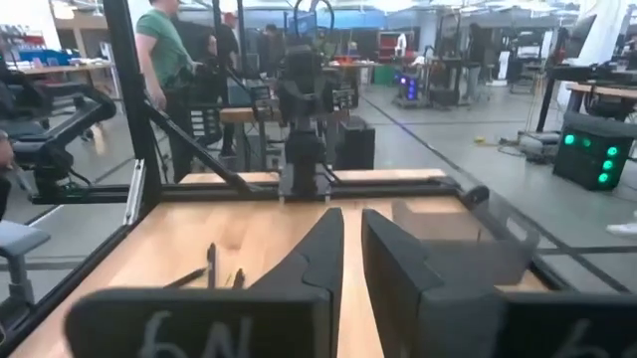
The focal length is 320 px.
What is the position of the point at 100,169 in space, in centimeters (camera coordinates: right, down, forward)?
(-225.9, -8.1, 331.1)

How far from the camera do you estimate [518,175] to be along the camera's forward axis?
3.347m

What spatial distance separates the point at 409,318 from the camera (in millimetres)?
66

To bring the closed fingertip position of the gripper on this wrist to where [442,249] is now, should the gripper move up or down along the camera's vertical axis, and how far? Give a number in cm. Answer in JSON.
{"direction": "down", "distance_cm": 8.4}

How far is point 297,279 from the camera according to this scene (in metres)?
0.063

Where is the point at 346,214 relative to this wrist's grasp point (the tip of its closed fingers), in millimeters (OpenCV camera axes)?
(51, 63, 603)

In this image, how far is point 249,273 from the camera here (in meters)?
0.518

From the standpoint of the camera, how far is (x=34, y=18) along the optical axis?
13.241 ft

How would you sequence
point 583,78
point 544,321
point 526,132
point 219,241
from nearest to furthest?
point 544,321, point 219,241, point 583,78, point 526,132

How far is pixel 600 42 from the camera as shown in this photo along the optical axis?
331.3cm

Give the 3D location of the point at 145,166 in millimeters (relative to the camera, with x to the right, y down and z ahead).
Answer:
(-397, -25, 738)

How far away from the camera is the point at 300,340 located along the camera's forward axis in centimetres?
3.6

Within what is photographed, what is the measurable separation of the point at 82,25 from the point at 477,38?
19.077ft

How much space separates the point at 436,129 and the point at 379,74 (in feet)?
4.194

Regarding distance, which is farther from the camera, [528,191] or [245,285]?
[528,191]

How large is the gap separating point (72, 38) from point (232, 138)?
12.995 ft

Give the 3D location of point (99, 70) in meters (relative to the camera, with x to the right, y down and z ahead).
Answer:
(-3.095, -1.512, 4.509)

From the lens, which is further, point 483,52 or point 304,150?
point 483,52

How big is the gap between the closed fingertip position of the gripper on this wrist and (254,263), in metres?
0.471

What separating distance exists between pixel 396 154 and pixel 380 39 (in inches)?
86.58

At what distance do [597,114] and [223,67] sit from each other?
3.702m

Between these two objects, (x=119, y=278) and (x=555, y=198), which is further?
(x=555, y=198)

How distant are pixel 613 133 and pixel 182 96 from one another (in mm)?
3598

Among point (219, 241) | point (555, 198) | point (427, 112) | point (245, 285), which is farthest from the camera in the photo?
point (427, 112)

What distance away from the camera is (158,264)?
54.7 centimetres

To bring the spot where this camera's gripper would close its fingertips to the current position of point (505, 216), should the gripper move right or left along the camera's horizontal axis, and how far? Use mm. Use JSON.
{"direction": "right", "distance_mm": 310}

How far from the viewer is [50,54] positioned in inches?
159.84
